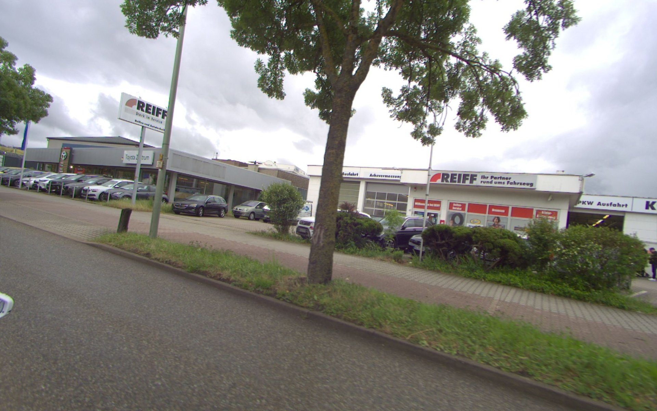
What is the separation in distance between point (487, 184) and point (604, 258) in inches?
445

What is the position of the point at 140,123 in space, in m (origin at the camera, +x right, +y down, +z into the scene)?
(-11.22, -5.21, 19.98)

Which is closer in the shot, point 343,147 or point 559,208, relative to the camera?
point 343,147

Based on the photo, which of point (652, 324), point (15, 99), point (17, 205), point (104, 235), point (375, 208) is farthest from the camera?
point (375, 208)

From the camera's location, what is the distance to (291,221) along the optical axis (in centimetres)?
1433

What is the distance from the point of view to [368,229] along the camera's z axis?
1262 cm

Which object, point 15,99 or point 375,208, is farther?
point 375,208

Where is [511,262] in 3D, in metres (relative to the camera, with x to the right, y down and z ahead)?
(5.62, 1.43, 10.45)

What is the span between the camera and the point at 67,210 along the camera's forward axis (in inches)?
568

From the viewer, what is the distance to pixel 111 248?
7.58 meters

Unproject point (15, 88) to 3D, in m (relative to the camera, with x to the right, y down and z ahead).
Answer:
(-14.13, -5.47, 15.18)

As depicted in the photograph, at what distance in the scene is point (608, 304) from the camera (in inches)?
327

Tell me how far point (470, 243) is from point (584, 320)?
15.9 feet

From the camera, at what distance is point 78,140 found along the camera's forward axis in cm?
7775

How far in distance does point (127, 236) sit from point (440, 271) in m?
8.97

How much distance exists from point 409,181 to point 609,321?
53.4 ft

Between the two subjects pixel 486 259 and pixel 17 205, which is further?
pixel 17 205

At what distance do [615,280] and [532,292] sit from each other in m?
2.05

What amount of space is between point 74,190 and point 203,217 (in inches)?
346

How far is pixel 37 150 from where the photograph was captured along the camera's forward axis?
40704 millimetres

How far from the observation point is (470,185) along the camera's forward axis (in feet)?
66.1

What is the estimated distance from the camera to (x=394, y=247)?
14.1 m

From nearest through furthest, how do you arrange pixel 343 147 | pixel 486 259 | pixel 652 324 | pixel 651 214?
pixel 343 147, pixel 652 324, pixel 486 259, pixel 651 214
